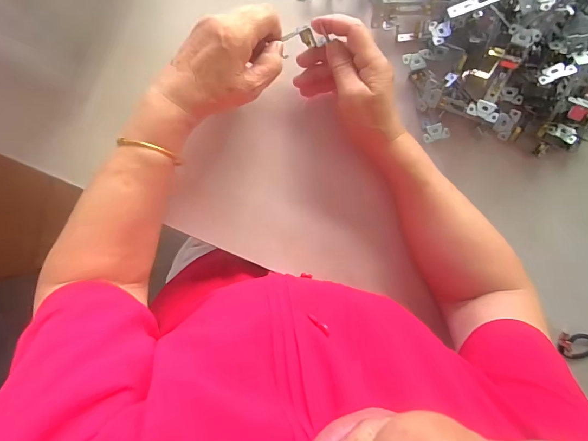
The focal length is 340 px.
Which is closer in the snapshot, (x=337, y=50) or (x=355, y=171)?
(x=337, y=50)

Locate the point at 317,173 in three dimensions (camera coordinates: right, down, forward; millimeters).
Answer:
(29, -58, 418)

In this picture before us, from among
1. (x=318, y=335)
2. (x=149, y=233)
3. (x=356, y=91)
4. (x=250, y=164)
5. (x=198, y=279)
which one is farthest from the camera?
(x=198, y=279)

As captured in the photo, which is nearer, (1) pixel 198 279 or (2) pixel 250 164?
(2) pixel 250 164

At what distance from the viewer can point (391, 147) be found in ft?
1.210

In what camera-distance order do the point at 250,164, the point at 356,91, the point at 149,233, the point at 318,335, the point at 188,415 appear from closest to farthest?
the point at 188,415 → the point at 318,335 → the point at 356,91 → the point at 149,233 → the point at 250,164

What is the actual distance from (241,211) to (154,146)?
12.9cm

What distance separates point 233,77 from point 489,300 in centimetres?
34.7

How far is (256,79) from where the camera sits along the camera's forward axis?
0.341m

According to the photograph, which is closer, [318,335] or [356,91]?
[318,335]

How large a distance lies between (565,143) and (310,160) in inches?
12.50

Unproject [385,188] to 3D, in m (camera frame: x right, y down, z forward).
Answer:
(0.110, -0.039, 0.400)

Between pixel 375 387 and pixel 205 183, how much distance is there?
0.984 ft

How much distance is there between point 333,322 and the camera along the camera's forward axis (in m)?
0.276

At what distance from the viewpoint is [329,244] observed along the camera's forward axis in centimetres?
42.8

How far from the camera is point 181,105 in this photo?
0.332m

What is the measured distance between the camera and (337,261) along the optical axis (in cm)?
42.7

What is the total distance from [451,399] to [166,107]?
34.1 cm

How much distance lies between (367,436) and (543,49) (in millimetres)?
457

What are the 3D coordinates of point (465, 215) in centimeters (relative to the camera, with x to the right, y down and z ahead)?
(19.1, -0.6, 36.5)

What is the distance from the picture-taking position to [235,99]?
341 millimetres

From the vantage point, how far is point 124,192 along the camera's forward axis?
34.0cm

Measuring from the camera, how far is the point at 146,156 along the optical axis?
0.336m
